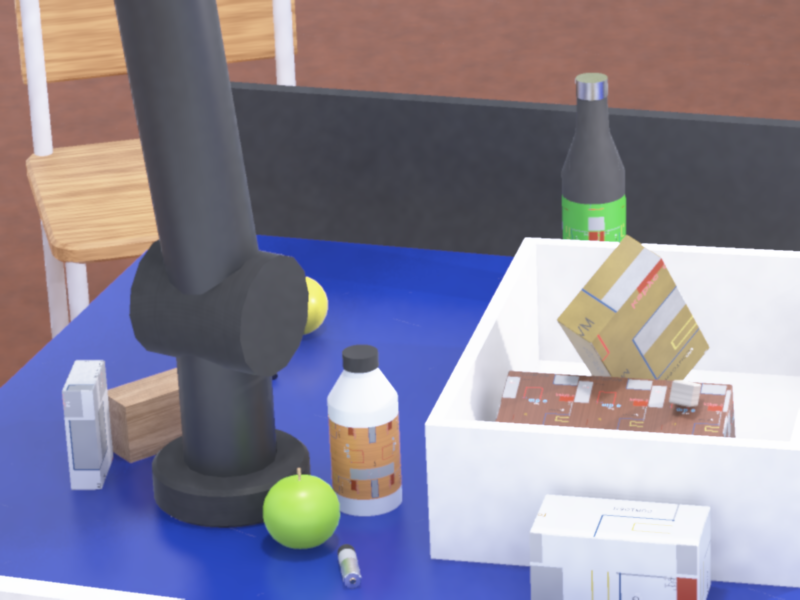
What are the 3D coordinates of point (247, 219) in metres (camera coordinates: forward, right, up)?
(2.348, -0.123, 0.065)

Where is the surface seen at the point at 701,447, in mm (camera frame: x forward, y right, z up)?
(2254, 234, -115)

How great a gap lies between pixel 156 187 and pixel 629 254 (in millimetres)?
403

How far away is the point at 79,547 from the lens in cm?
239.4

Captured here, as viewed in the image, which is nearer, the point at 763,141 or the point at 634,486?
the point at 634,486

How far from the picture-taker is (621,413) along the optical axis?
2408 mm

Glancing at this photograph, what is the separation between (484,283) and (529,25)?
3581mm

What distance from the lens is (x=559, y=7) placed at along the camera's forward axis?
6514mm

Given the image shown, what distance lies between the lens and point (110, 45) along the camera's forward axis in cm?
437.6

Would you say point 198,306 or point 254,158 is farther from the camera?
point 254,158

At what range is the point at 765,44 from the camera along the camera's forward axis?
6.211 m

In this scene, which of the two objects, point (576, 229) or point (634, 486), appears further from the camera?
point (576, 229)

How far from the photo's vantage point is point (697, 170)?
294.0cm

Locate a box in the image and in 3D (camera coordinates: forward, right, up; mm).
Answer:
(633, 319), at (2431, 196, -16)

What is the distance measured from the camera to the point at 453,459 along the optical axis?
2.310 m

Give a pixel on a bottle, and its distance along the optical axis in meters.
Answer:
(364, 436), 2.395 meters

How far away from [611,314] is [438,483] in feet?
0.701

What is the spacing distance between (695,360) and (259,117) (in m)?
0.706

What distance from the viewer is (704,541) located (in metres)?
2.241
